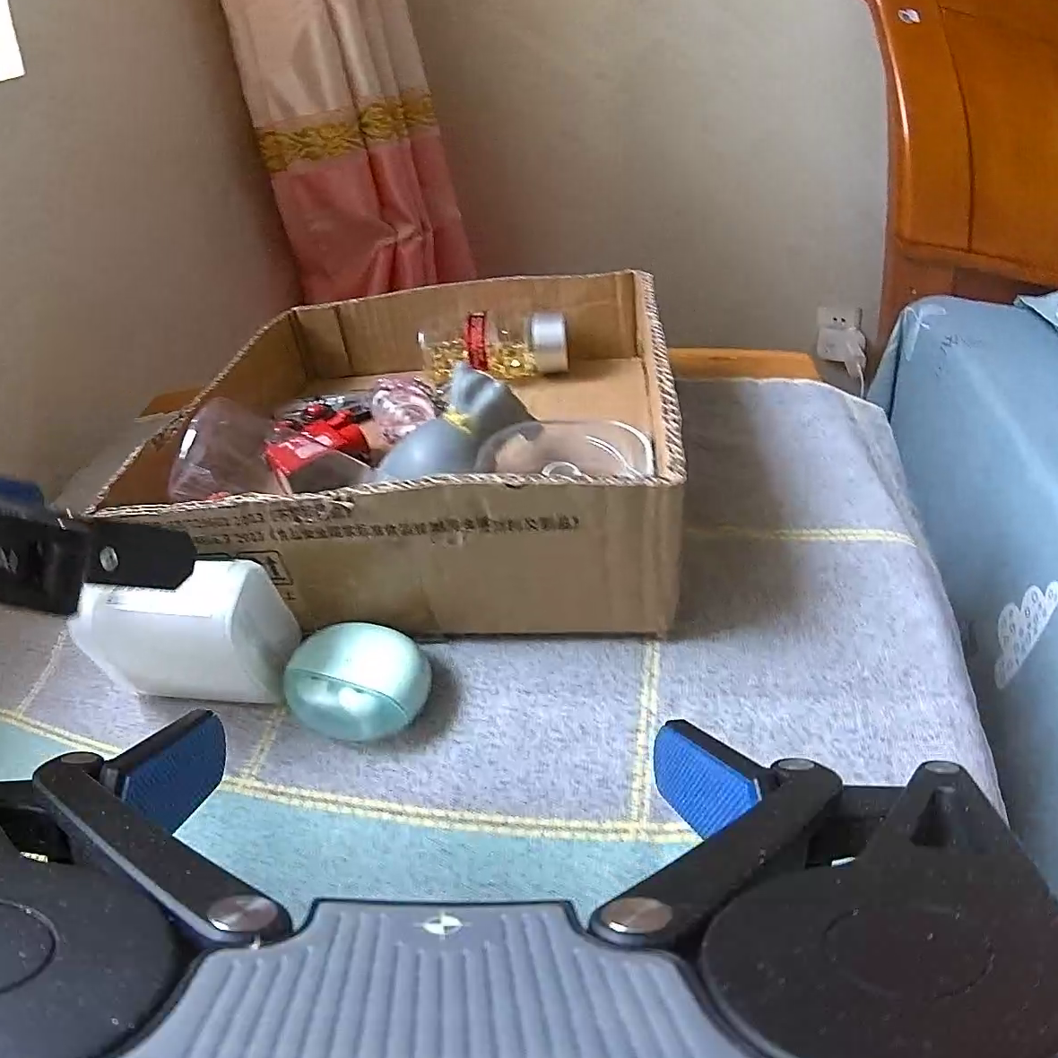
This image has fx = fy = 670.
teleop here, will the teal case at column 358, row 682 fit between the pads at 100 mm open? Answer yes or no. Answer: yes
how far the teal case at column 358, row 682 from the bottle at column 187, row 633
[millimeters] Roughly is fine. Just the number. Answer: 67
